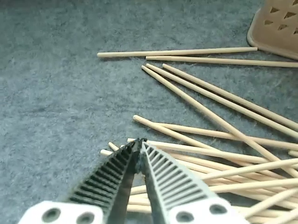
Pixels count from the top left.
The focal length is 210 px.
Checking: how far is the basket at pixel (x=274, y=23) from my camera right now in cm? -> 22.1 cm
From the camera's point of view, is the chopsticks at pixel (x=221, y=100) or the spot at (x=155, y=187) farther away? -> the chopsticks at pixel (x=221, y=100)
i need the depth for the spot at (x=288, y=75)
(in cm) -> 23.4 cm
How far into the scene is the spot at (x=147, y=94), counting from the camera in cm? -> 24.1 cm
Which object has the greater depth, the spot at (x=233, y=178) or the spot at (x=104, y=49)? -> the spot at (x=104, y=49)
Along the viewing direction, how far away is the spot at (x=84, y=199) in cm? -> 8.5 cm
